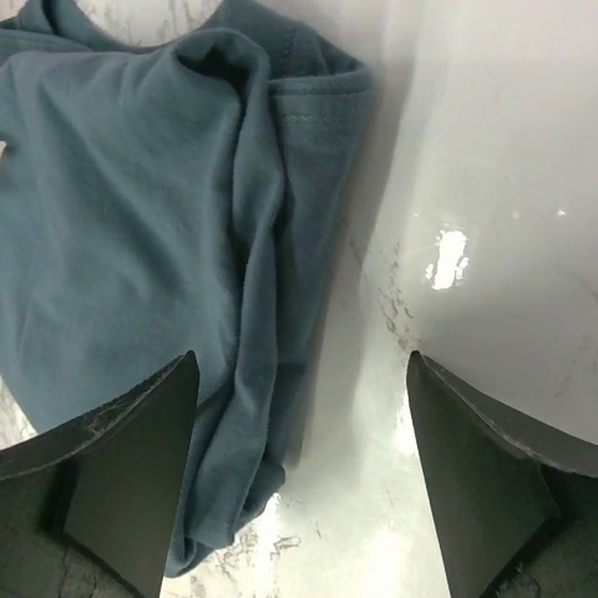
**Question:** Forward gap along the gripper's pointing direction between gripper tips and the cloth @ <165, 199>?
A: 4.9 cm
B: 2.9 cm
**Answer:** A: 4.9 cm

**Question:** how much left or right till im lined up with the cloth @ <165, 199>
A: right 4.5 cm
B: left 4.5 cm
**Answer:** B: left 4.5 cm

